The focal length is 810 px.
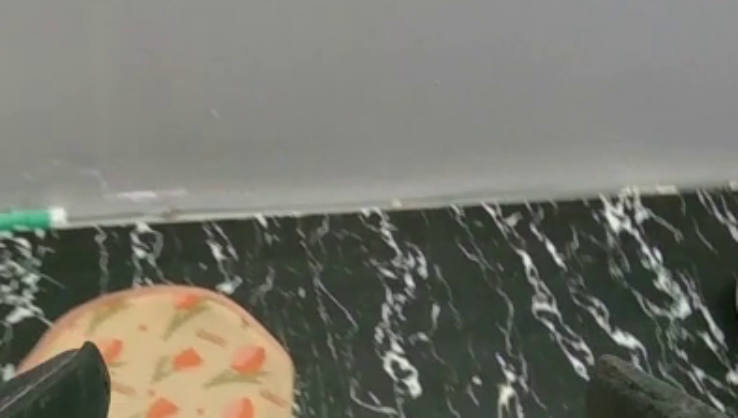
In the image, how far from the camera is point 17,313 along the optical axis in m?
0.612

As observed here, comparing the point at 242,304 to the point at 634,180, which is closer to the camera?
the point at 242,304

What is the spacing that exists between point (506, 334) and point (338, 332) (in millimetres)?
149

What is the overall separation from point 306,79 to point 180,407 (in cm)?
28.7

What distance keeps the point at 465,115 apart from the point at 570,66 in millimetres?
103

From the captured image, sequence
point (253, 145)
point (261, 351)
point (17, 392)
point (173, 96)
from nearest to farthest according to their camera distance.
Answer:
point (17, 392) → point (261, 351) → point (173, 96) → point (253, 145)

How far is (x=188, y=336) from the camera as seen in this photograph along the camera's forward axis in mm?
591

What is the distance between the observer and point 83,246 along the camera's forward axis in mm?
670

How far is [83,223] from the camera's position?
0.687 metres

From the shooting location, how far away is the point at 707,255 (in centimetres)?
82.8

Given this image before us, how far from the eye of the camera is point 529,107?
2.530 ft

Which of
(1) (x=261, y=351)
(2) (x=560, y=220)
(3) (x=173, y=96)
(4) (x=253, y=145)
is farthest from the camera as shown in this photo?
(2) (x=560, y=220)

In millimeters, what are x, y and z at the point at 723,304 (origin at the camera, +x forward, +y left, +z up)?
(783, -343, -93)

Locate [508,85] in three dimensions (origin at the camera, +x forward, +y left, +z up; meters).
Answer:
(0.746, -0.126, 0.111)

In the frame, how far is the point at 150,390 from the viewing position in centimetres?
55.7

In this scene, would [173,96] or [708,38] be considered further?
[708,38]

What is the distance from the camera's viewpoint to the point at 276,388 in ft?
1.923

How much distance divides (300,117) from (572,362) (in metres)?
0.317

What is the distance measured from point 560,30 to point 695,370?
32.4cm

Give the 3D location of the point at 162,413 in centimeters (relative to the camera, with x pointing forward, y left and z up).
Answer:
(54.6, 14.2, -14.1)

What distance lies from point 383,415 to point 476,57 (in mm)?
315

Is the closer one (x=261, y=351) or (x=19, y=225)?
(x=261, y=351)

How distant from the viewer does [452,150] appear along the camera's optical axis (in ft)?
2.578
